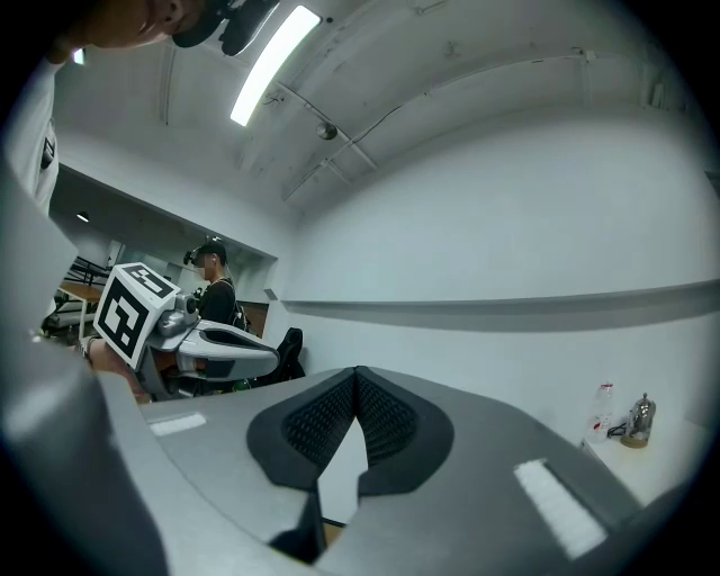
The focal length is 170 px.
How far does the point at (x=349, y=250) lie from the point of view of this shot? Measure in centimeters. 158.5
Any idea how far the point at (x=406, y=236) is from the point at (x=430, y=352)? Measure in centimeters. 80.4
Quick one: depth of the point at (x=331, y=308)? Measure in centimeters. 174.0
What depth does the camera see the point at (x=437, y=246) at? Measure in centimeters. 100.4
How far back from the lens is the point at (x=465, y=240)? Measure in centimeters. 89.1
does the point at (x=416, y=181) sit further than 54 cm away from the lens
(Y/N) Y
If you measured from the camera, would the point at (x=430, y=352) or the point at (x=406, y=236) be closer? point at (x=430, y=352)
